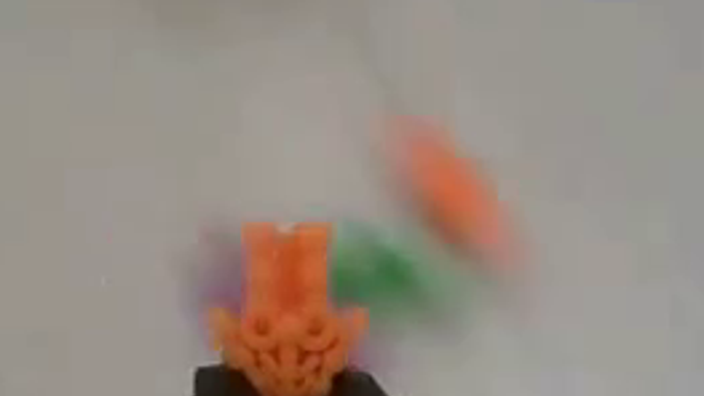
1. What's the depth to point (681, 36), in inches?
11.1
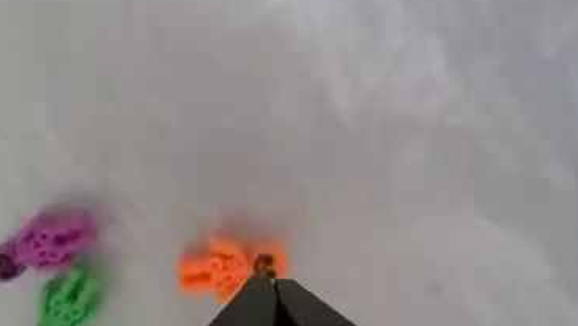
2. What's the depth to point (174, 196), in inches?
6.1
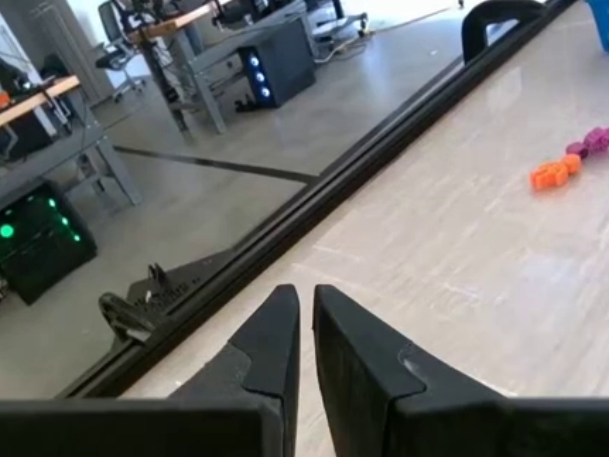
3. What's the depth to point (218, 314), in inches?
13.6
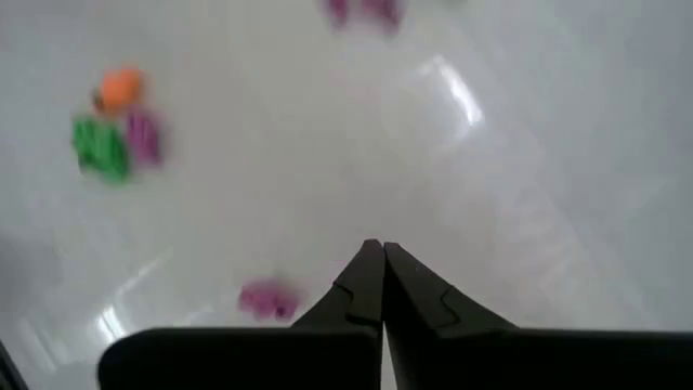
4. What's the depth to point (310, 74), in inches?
8.5
